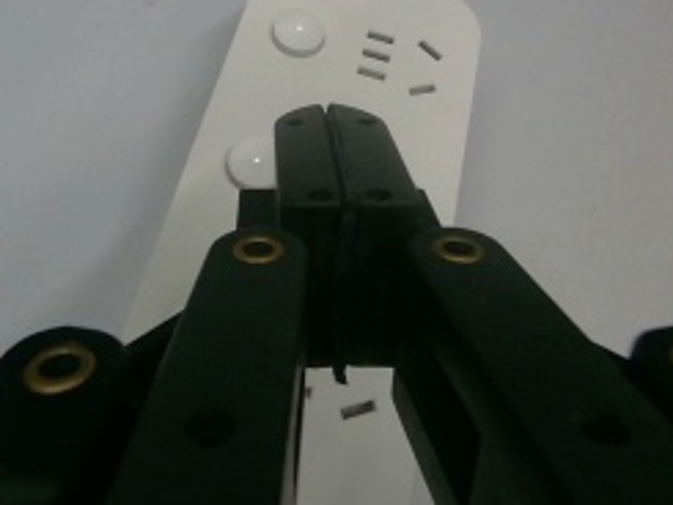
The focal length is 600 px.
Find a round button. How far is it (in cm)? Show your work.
Location: (298, 28)
Opposite edges: (272, 24), (322, 41)
Apparent span = √((322 - 272)² + (41 - 24)²) = 53 px
True span ≈ 1.4 cm
Distance from the camera = focal length · true span / apparent span = 600 · 1.4 / 53 = 15.8 cm
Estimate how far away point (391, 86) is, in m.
0.16
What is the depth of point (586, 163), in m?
0.19
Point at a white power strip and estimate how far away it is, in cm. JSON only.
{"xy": [358, 39], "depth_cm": 16.8}
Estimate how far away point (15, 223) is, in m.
0.17
